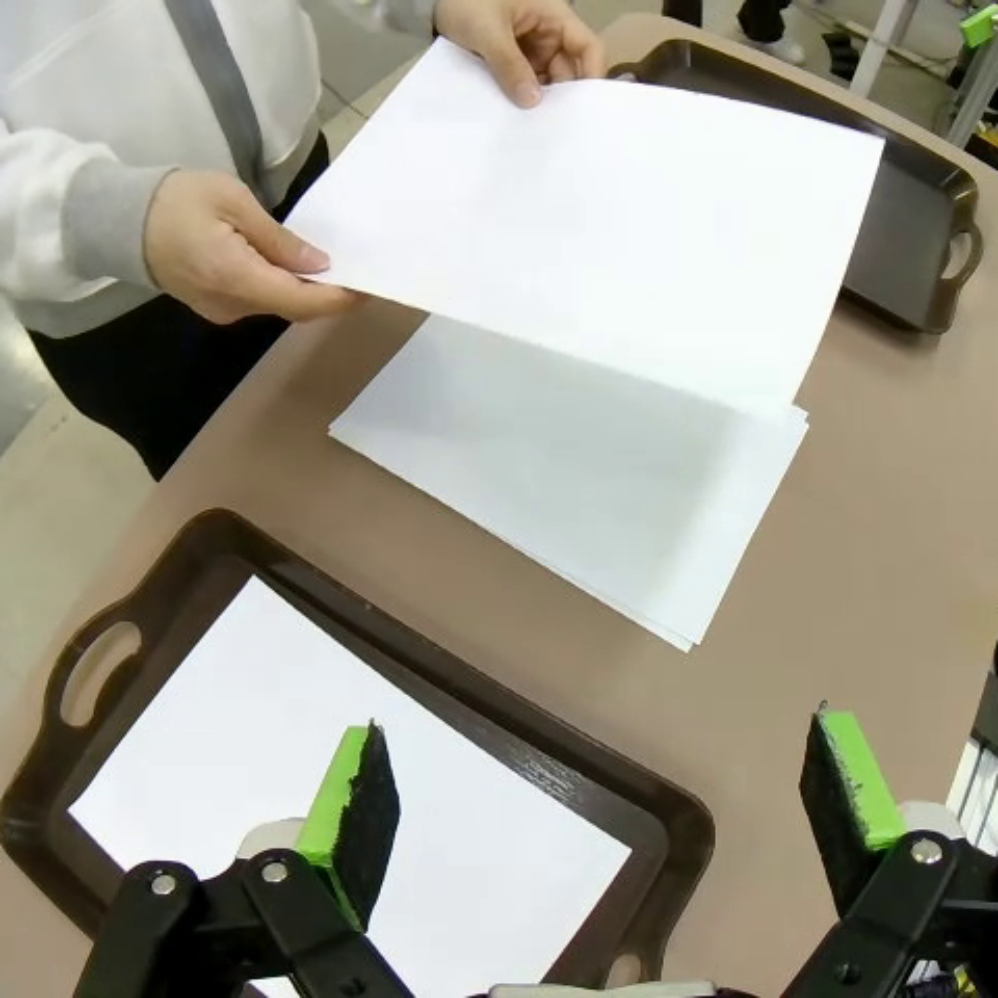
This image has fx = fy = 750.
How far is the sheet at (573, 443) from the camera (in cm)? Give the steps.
Real size ≈ 29.3 cm
Edges: (397, 356), (752, 533)
Size in the image = √((752 − 397)² + (533 − 356)²) = 397 px
Distance from the camera = focal length × real size ÷ size in the image = 750 × 29.3 ÷ 397 = 55.4 cm
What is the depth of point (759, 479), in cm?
54.1
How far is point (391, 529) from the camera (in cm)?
49.4
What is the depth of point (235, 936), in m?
0.091
